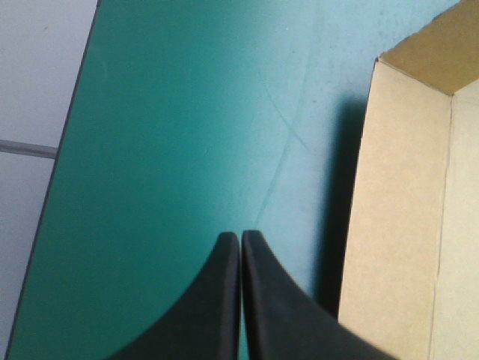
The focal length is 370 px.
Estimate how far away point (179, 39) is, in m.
0.338
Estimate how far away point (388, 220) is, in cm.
30.1
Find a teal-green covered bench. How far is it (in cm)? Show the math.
Position in the image: (173, 112)
Endpoints: (65, 134), (342, 209)
Apparent size = √((342 − 65)² + (209 − 134)²) = 287 px
Real size ≈ 24.3 cm
Depth = focal length × real size / apparent size = 370 × 24.3 / 287 = 31.3 cm
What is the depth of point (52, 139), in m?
0.308
